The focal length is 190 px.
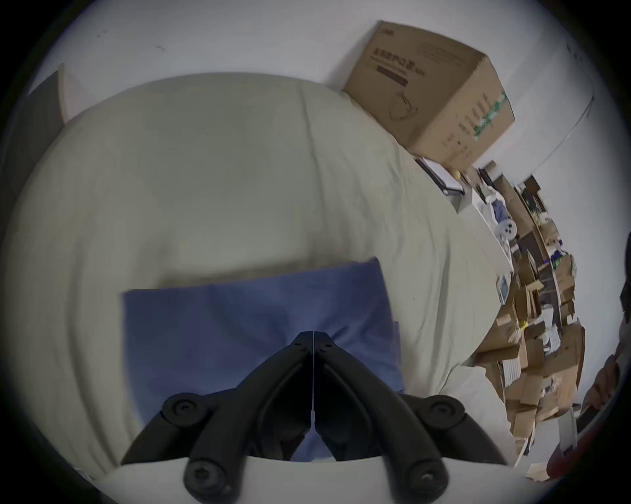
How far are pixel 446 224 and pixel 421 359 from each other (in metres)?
0.331

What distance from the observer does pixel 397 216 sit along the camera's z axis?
30.7 centimetres

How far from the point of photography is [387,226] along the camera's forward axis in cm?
28.4

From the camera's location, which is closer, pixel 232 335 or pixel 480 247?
pixel 232 335

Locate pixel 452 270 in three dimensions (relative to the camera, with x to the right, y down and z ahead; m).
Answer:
(0.274, 0.035, 0.309)

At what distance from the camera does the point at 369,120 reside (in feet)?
1.801

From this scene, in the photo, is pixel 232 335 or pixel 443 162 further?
pixel 443 162

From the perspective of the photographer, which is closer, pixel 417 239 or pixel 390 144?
pixel 417 239

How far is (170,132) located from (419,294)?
1.690 feet

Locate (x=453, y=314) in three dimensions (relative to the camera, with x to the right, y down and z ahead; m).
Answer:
(0.241, 0.108, 0.258)

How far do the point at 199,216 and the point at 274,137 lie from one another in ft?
0.711

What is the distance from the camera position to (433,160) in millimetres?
607

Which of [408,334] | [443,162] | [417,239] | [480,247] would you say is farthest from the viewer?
[443,162]

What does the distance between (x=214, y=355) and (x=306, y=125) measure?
450 millimetres

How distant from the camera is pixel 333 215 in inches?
9.83

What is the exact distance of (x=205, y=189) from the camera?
0.201 metres

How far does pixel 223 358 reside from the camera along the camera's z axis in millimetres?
136

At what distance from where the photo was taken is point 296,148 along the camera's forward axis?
0.301 meters

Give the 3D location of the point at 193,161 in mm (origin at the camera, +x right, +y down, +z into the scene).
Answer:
(-180, -134, 214)

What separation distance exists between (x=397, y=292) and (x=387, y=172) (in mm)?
277

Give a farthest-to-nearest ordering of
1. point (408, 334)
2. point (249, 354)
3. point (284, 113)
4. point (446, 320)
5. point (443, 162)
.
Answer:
1. point (443, 162)
2. point (284, 113)
3. point (446, 320)
4. point (408, 334)
5. point (249, 354)

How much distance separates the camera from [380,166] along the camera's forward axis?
1.238 ft

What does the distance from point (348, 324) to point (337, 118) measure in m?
0.530
